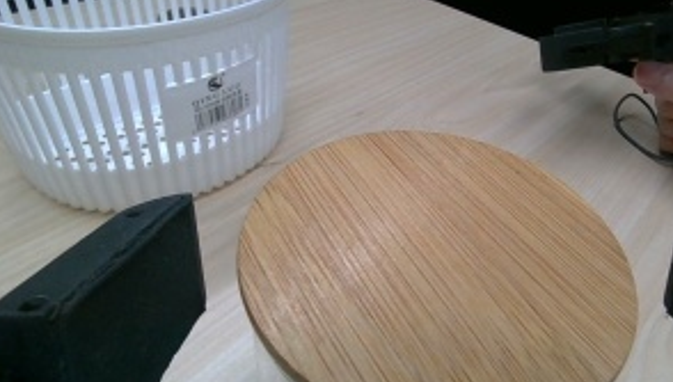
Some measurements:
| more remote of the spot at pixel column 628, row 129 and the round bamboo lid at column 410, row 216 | The spot at pixel column 628, row 129 |
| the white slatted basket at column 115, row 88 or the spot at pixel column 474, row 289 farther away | The white slatted basket at column 115, row 88 |
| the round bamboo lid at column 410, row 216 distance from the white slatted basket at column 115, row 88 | 17.0 centimetres |
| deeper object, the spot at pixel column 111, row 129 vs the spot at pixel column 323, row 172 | The spot at pixel column 111, row 129 |
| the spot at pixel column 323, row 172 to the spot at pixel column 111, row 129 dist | 16.2 centimetres |
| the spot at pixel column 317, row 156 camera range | 10.3 centimetres |
